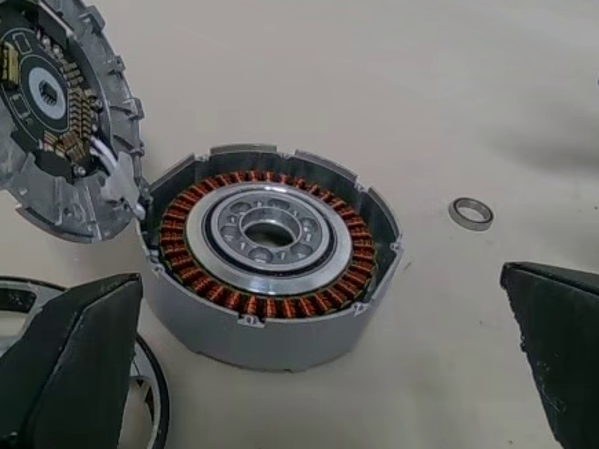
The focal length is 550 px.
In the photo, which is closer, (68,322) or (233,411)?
(68,322)

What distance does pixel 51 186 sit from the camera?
0.135 m

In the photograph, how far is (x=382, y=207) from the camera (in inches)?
7.74

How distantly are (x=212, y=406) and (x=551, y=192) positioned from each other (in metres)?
0.204

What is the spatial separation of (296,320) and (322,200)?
57mm

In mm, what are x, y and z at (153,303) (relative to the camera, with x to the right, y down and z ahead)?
(-46, 25, 169)

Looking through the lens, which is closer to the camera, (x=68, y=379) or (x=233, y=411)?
(x=68, y=379)

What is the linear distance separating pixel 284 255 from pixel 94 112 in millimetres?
76

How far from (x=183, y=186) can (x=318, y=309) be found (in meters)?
0.069

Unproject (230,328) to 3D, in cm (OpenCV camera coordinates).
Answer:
(-2.0, 3.0, 15.5)

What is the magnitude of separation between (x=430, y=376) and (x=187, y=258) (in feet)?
0.288

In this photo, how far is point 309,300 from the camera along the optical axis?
0.166m

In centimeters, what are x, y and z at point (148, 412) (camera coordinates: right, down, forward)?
(-4.0, 5.0, 14.3)

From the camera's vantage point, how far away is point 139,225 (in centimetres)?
17.2

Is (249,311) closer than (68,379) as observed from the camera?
No

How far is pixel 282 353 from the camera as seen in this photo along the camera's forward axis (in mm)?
161

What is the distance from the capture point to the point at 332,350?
171 mm

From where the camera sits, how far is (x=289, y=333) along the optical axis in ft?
0.513

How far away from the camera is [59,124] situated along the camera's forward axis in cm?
15.0

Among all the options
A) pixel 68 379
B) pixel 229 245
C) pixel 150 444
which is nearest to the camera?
pixel 68 379

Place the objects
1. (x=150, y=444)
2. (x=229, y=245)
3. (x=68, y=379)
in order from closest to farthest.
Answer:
1. (x=68, y=379)
2. (x=150, y=444)
3. (x=229, y=245)

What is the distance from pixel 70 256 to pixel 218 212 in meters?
0.051

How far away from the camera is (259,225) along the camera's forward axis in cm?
18.9
